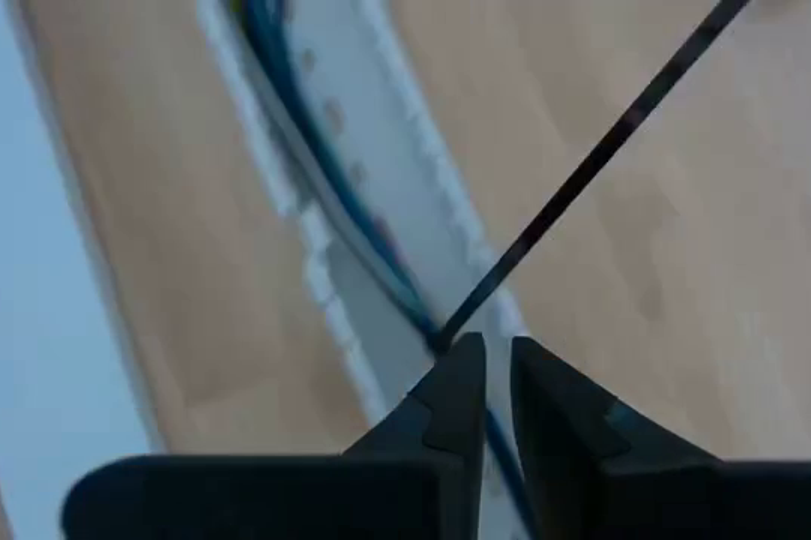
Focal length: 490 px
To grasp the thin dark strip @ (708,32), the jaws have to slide right.
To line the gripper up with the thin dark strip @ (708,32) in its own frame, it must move 80 mm up.
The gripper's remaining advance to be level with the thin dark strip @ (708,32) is 136 mm.
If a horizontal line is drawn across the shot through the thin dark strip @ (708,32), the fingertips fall below it.
